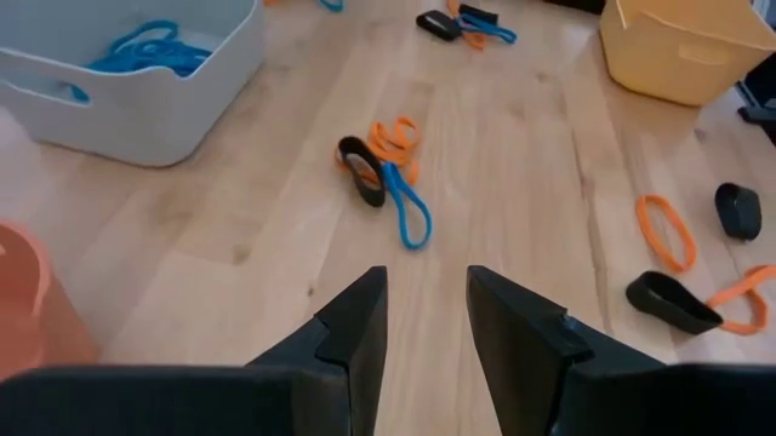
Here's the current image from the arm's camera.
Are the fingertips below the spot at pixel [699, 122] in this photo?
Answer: Yes.
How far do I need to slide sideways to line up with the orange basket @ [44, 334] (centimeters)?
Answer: 14.2 cm to the left, roughly.
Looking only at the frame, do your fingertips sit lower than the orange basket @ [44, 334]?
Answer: No.
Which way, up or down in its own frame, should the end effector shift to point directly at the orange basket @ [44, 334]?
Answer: Move the gripper down.
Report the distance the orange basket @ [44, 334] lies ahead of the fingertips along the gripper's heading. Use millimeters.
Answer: Approx. 27 mm.
